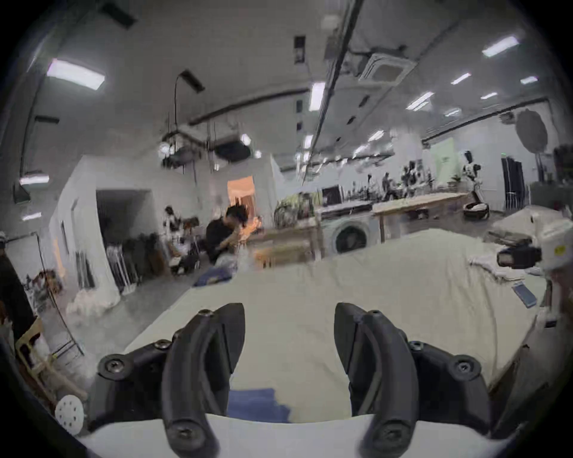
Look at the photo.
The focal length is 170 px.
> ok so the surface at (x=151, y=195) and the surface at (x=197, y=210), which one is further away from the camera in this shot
the surface at (x=197, y=210)
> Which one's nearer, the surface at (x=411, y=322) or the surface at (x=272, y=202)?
the surface at (x=411, y=322)
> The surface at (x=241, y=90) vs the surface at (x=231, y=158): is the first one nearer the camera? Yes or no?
yes
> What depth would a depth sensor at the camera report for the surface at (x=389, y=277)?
2.3ft
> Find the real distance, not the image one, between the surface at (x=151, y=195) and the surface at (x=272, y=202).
14.5ft
